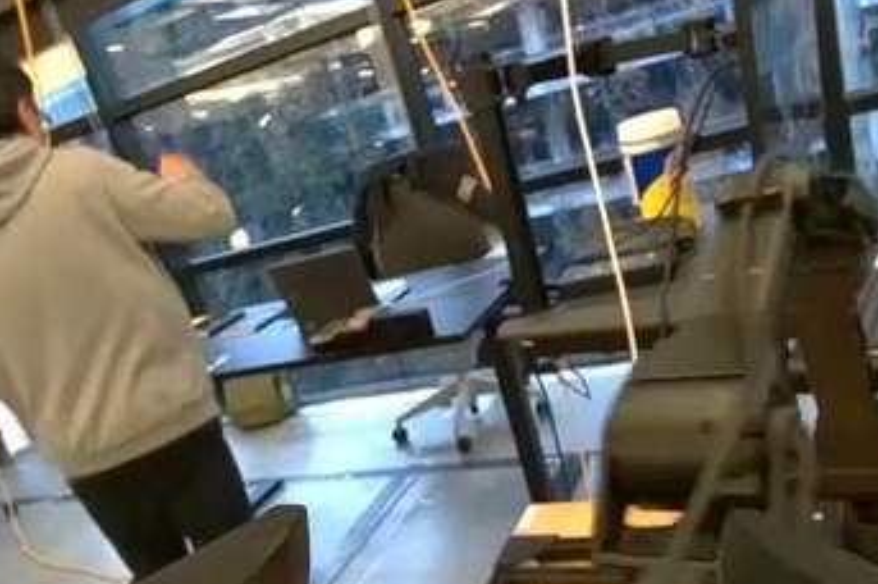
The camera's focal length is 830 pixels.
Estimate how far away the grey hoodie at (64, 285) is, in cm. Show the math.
True span ≈ 59.9 cm
Endpoints: (48, 457), (78, 148)
Span in pixels = √((78 - 48)² + (457 - 148)²) = 310 px
Depth = focal length · true span / span in pixels = 830 · 59.9 / 310 = 160.4 cm
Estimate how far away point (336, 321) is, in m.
2.48
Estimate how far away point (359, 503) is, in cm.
328.5
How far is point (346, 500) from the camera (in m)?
3.34
